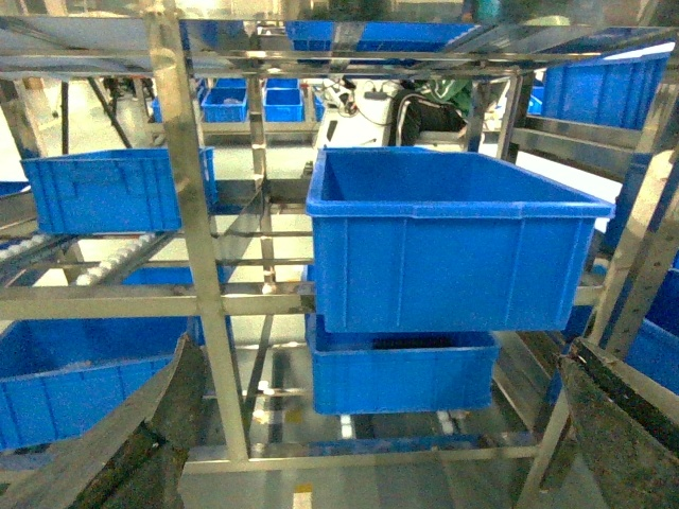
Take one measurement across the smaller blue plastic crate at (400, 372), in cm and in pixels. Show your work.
Real size ≈ 40.8 cm
Edge pixels: (313, 363), (490, 382)
Size in the image = √((490 - 313)² + (382 - 363)²) = 178 px
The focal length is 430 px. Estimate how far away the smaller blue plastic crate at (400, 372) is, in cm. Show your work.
Depth = focal length × real size / size in the image = 430 × 40.8 / 178 = 98.6 cm
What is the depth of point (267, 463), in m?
0.872
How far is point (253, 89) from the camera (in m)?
1.167
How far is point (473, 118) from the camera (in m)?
1.253
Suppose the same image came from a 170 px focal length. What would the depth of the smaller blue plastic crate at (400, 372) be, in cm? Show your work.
Depth = focal length × real size / size in the image = 170 × 40.8 / 178 = 39.0 cm
